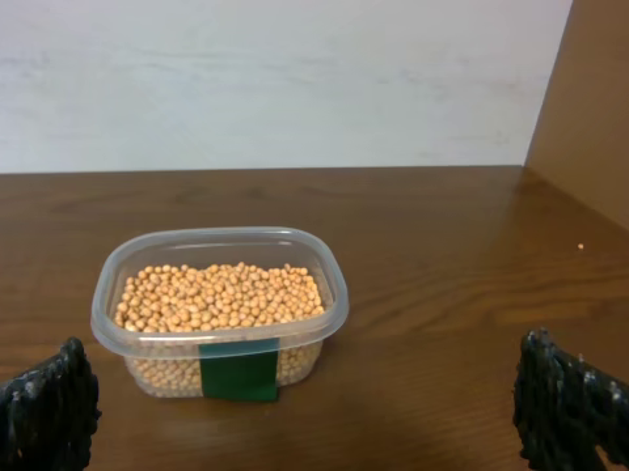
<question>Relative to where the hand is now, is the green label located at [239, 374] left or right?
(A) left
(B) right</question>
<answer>(A) left</answer>
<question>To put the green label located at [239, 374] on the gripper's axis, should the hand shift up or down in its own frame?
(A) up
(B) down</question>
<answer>(B) down</answer>
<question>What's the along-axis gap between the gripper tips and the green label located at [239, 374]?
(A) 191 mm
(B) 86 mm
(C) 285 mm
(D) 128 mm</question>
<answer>(D) 128 mm</answer>
